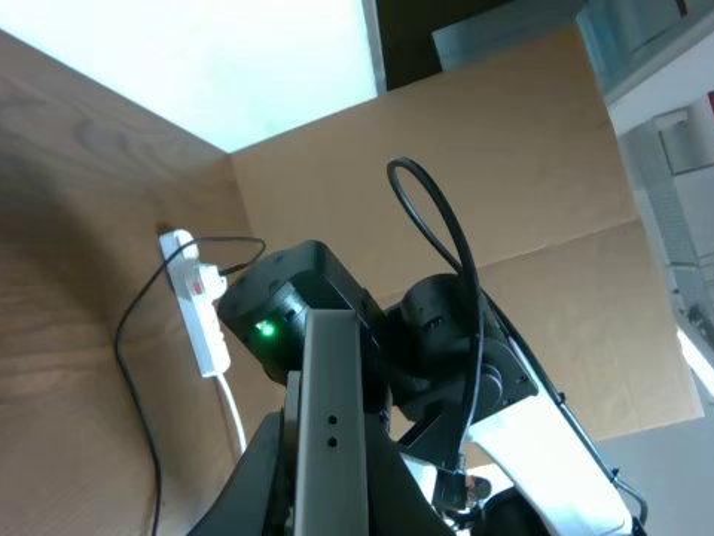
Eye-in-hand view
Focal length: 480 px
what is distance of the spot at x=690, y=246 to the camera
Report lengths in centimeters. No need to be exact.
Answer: 305 cm.
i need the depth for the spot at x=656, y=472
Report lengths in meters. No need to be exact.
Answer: 3.28 m.
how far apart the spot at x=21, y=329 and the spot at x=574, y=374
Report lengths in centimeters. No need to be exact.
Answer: 96 cm.
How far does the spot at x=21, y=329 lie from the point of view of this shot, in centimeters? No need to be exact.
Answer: 38 cm.
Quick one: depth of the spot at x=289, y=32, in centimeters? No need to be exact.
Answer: 67 cm.
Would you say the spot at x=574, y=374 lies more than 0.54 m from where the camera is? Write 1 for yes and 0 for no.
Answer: 1
